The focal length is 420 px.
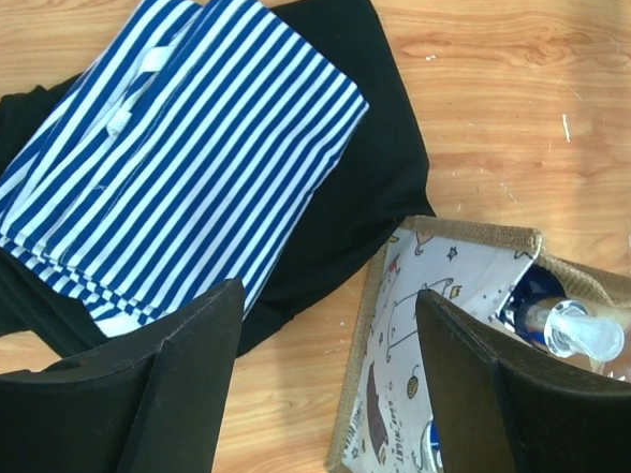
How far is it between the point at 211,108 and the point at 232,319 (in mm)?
162

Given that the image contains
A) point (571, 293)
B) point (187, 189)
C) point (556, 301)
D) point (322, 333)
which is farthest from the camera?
point (322, 333)

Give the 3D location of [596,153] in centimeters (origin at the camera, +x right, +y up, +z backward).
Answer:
(27.7, 8.1, -40.1)

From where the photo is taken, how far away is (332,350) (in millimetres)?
336

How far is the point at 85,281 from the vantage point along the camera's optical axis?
23.4 centimetres

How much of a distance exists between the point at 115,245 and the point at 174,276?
1.43 inches

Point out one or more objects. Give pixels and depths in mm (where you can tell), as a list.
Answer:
- striped clothing (194,152): 256 mm
- clear bottle (581,329)

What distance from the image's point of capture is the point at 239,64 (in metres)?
0.258

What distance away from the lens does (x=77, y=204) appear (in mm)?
231

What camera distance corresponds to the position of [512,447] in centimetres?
6.7

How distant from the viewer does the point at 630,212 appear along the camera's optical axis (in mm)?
418

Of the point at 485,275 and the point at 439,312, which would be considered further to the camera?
the point at 485,275

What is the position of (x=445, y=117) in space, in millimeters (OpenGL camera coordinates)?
(111, 101, -353)

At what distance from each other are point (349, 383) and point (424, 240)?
0.135 metres

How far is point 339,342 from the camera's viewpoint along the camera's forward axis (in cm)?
33.7

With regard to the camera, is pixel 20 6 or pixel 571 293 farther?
pixel 20 6

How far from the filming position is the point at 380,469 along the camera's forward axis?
0.267 metres

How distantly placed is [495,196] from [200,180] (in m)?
0.258
